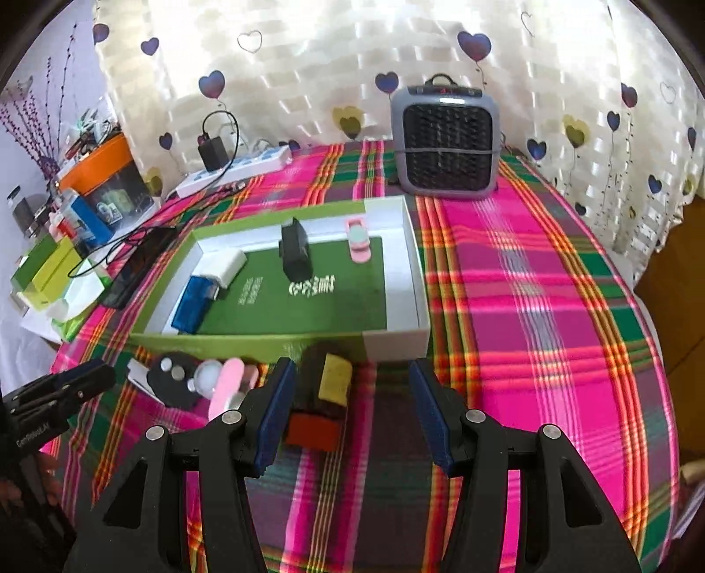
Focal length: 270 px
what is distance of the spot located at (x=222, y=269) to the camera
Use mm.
233 millimeters.

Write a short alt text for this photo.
Black gripper jaws reach over a colourful plaid tablecloth holding an open box and assorted small items.

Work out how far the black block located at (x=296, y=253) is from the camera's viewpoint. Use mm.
215 millimeters.

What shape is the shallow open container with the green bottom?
It is rectangular.

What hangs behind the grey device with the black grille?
A pale curtain with hearts

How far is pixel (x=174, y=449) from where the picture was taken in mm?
60 millimeters.

